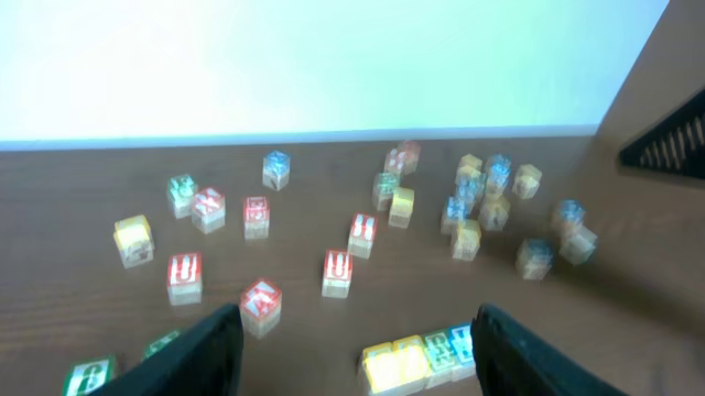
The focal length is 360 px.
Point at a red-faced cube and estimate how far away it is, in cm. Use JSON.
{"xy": [338, 262], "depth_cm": 41.1}
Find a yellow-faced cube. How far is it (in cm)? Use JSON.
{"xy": [133, 232], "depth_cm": 39.2}
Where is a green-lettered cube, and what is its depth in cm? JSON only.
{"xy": [91, 374], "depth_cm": 27.4}
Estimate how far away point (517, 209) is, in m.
0.617
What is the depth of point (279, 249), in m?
0.452
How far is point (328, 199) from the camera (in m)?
0.551
